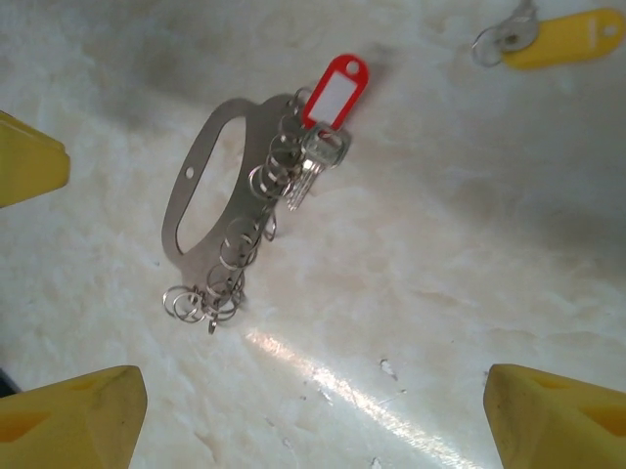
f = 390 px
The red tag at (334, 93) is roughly 0.02 metres across.
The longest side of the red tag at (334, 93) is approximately 0.04 metres.
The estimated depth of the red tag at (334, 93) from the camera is 0.21 metres.
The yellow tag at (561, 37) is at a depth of 0.18 metres.
